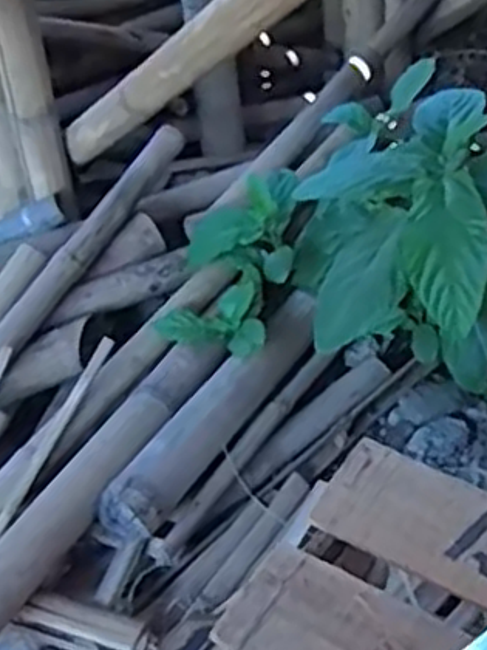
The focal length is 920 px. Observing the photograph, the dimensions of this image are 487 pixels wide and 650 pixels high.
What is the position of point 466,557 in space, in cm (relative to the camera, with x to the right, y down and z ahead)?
(16.5, 17.3, 66.5)

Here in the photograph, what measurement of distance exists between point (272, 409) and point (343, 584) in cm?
60.1

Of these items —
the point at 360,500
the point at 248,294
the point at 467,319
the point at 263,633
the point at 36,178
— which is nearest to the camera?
the point at 263,633

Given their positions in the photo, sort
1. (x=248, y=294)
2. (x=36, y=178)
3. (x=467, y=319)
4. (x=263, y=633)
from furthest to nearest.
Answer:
1. (x=36, y=178)
2. (x=248, y=294)
3. (x=467, y=319)
4. (x=263, y=633)

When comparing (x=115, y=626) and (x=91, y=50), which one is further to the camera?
(x=91, y=50)

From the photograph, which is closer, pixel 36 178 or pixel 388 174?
pixel 388 174

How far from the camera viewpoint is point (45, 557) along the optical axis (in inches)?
40.63

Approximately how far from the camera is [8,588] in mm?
985

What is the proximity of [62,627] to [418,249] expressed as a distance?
0.62 metres

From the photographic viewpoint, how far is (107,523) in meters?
1.09

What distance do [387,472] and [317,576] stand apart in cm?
10.9

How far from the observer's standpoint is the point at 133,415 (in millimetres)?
1184

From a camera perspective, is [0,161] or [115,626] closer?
[115,626]

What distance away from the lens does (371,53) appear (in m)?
1.85

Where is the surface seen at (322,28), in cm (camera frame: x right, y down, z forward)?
(17.8, -65.7, 208.3)

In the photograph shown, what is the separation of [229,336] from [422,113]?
0.41 meters

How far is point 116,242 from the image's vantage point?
4.669 ft

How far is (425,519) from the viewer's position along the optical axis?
27.32 inches

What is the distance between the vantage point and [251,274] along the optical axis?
1.36m

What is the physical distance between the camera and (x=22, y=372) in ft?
4.22

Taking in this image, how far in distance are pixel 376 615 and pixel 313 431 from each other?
2.101ft

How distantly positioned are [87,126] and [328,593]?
0.97 m

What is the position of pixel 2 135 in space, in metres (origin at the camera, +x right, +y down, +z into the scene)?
(-0.372, -0.292, 1.479)
